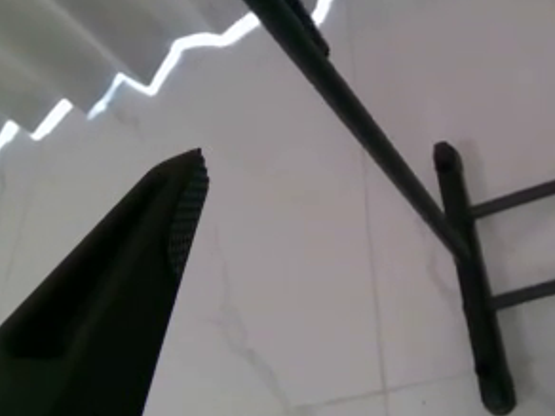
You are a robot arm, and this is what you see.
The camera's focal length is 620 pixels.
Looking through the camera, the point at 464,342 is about 80.4 centimetres away.
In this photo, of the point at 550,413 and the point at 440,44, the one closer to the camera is the point at 550,413.
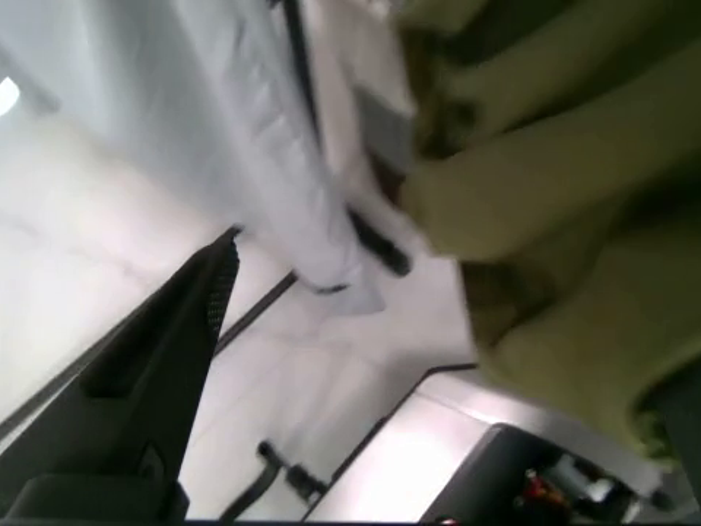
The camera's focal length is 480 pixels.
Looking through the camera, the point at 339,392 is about 79.9 centimetres away.
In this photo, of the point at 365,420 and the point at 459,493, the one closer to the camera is the point at 459,493.
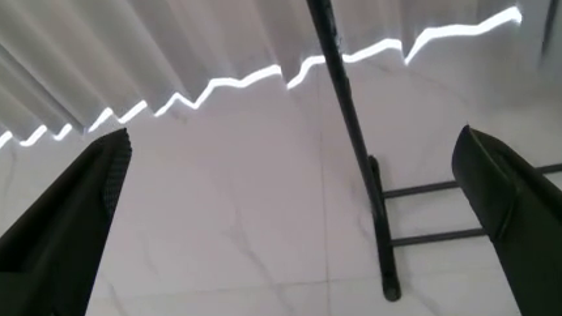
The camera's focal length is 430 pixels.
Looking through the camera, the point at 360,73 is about 145.0 centimetres away.
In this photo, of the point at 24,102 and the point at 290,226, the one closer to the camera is the point at 290,226.
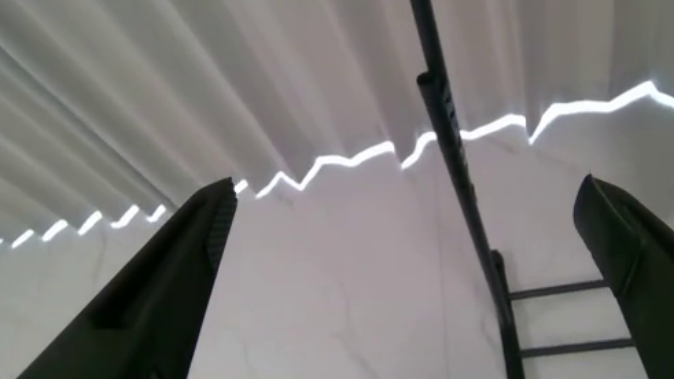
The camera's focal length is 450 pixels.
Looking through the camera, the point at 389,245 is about 128.6 centimetres away.
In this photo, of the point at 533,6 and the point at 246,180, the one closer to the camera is the point at 533,6.
